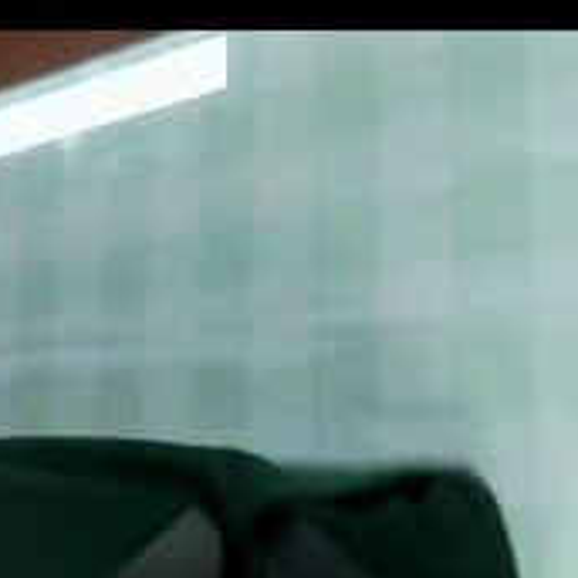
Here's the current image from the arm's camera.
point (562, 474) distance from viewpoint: 0.363 m
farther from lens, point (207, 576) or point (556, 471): Point (556, 471)
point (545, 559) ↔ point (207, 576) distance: 0.261 m
